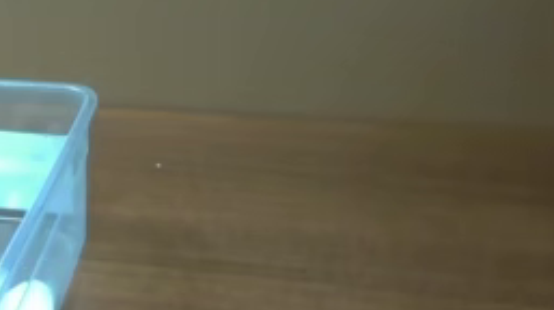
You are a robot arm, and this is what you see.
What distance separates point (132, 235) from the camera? 450 mm
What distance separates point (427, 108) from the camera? 647 mm
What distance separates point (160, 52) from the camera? 611 mm
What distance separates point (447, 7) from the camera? 604 mm
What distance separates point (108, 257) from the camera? 426 mm
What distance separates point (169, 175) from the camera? 525 mm
